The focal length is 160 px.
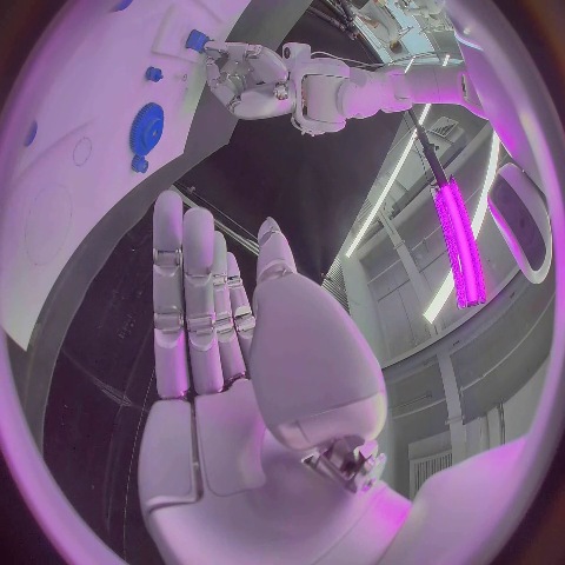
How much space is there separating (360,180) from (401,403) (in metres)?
2.327

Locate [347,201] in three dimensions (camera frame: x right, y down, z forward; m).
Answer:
(0.604, -0.548, 1.220)

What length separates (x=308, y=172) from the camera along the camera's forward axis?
42.64 inches

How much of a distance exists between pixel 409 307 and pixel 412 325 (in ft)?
0.772

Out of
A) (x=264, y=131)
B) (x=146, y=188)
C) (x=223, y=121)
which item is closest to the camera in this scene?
(x=146, y=188)

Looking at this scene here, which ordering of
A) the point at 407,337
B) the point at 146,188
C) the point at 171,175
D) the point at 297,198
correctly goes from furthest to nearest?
1. the point at 407,337
2. the point at 297,198
3. the point at 171,175
4. the point at 146,188

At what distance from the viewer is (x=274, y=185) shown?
108.2cm

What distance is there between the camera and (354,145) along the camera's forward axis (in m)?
1.039

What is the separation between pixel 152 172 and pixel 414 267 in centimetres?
264.3

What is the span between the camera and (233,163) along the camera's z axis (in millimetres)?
967

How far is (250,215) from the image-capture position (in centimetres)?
112.1

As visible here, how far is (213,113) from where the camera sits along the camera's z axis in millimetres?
308

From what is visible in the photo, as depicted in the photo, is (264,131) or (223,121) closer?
(223,121)

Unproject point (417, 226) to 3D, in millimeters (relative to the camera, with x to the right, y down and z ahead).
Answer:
(2445, -770, 2072)

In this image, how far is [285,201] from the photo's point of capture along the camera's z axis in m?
1.139

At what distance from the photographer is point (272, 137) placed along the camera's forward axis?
94.2cm

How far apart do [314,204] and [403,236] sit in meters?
2.191

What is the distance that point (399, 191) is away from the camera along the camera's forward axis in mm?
2648

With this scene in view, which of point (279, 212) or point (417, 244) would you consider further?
point (417, 244)

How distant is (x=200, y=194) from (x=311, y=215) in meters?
0.849

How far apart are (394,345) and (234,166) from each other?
2733 mm

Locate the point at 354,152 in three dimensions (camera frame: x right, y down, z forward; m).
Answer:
(0.644, -0.861, 1.062)

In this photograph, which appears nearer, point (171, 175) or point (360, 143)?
point (171, 175)
